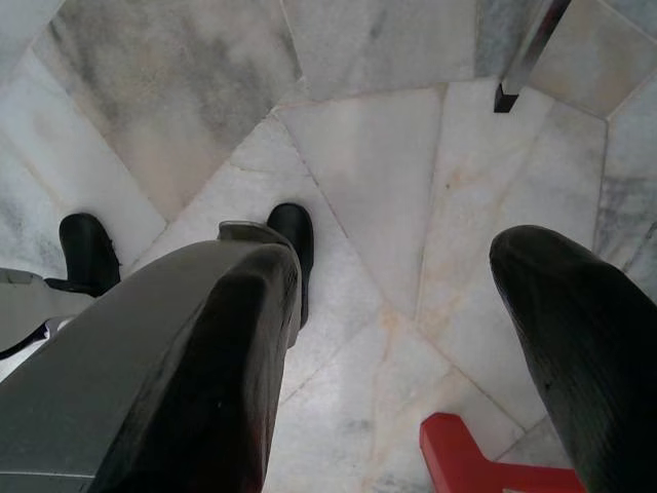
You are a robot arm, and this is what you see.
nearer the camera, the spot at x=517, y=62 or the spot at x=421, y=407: The spot at x=517, y=62
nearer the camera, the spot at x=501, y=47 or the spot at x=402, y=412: The spot at x=501, y=47
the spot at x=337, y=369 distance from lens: 0.65 m
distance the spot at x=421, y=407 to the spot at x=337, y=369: 0.15 m
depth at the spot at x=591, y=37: 0.57 m
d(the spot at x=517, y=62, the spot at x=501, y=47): 0.07 m
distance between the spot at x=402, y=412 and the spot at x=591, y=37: 0.60 m
